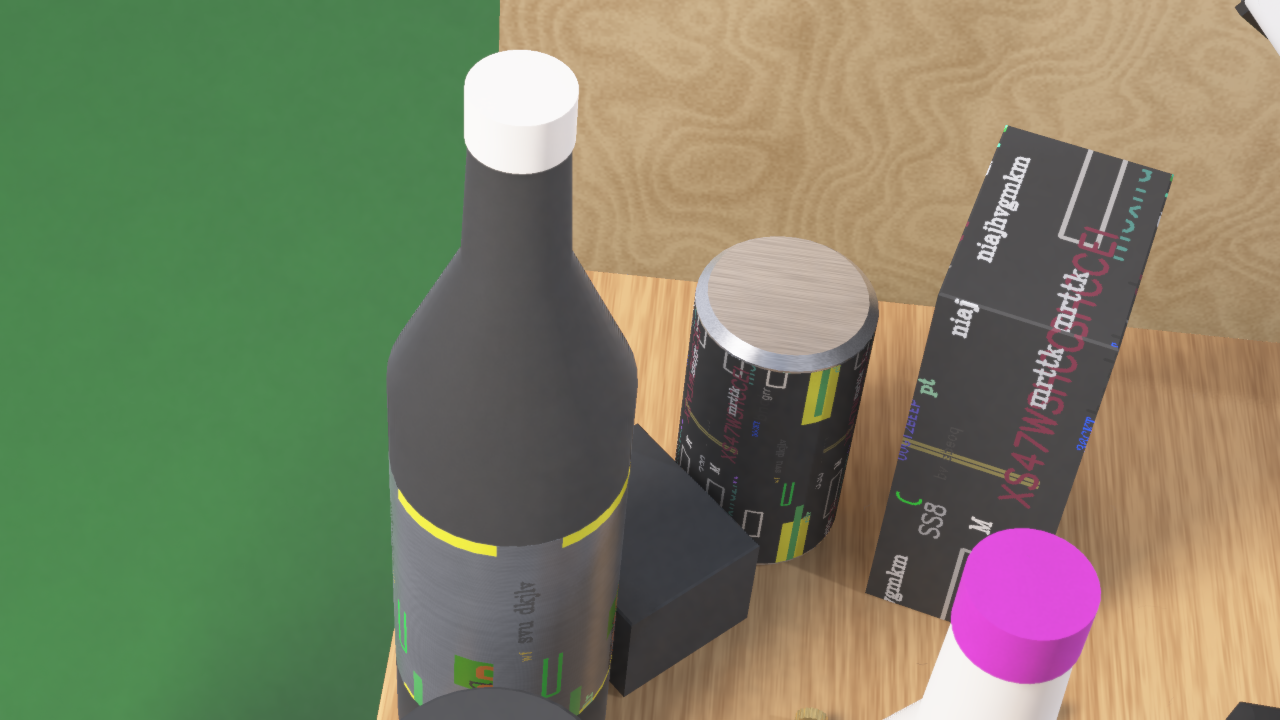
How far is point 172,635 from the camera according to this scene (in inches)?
64.11

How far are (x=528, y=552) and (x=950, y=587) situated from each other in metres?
0.219

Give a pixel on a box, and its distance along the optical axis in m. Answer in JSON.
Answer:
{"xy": [1015, 359], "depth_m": 0.722}

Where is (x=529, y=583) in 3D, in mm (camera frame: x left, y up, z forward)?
(34, -69, 675)

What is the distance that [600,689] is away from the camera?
0.758m

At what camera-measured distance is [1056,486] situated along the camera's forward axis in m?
0.758

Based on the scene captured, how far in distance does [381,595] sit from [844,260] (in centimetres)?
94.2

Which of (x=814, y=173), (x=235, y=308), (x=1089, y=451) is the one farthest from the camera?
(x=235, y=308)

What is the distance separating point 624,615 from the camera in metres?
0.770

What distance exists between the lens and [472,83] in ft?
1.874

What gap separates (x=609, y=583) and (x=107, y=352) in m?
1.183

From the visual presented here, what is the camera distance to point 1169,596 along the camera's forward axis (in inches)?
33.45

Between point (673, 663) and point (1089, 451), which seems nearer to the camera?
point (673, 663)

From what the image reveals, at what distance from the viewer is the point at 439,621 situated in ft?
2.295

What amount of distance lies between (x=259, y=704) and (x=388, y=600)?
0.426 feet

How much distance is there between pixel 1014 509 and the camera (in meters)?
0.775

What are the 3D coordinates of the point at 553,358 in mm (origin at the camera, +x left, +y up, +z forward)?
(25, 0, 620)

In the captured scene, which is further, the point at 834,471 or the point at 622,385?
the point at 834,471

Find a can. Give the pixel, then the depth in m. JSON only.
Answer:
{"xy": [776, 387], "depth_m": 0.763}
